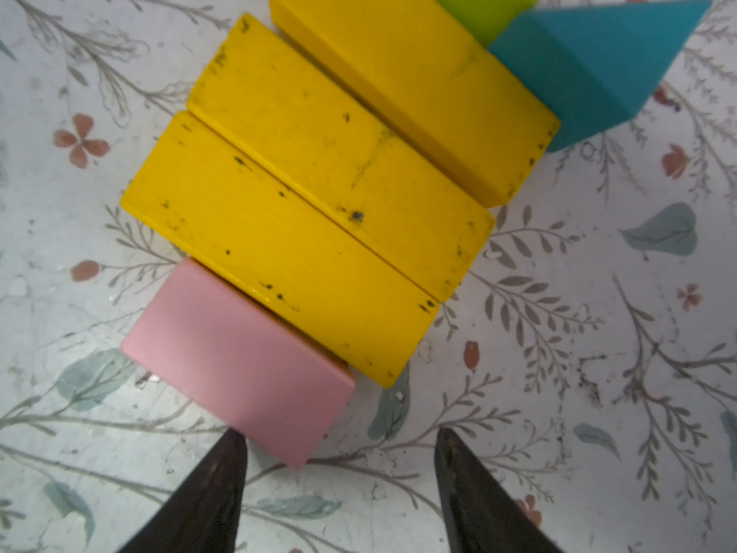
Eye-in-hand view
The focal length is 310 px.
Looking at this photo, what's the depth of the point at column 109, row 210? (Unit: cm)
I'd estimate 8.8 centimeters.

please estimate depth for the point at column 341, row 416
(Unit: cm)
It's 10.7 centimeters away.

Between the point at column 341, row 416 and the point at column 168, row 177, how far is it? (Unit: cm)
Looks like 8.7 centimeters.

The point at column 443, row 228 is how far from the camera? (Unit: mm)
The point at column 443, row 228 sits about 95 millimeters away.

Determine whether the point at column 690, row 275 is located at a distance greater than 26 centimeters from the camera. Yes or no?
no

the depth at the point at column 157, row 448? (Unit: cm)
I'd say 9.5 centimeters.

